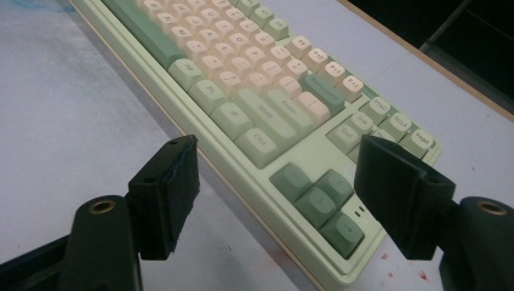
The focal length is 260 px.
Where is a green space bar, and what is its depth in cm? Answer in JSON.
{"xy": [144, 30], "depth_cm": 18.7}
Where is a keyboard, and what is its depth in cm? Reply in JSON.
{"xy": [250, 89], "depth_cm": 17.8}
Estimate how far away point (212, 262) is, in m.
0.134
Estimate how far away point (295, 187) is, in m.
0.142
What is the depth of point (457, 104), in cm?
33.4
